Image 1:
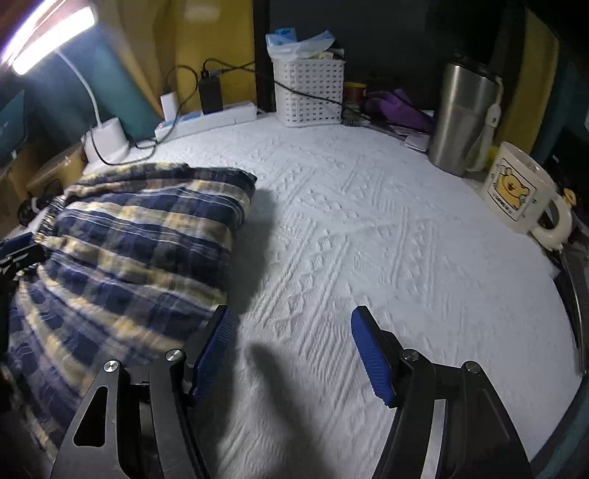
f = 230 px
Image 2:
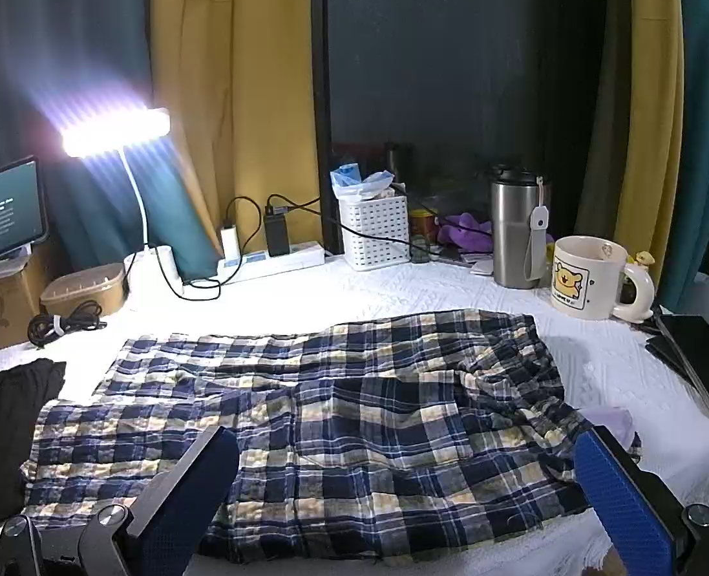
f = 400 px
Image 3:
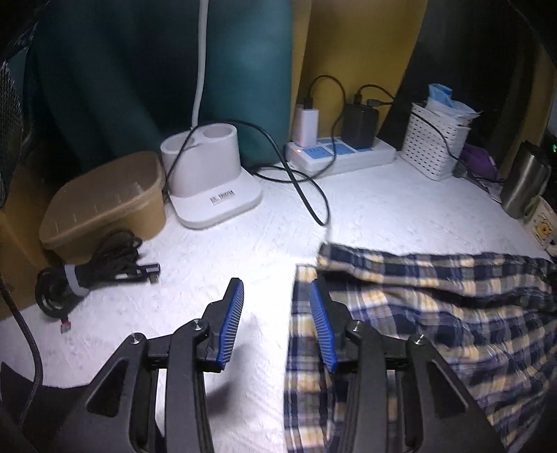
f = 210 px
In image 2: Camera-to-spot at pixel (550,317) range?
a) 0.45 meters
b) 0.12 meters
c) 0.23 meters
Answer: a
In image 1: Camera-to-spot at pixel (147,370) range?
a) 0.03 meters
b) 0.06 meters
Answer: b
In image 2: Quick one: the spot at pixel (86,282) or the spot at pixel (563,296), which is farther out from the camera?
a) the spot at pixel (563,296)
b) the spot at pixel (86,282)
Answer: b
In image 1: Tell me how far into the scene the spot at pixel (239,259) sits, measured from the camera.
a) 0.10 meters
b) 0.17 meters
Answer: b
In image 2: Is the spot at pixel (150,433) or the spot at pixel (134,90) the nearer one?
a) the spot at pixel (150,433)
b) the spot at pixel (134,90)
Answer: a
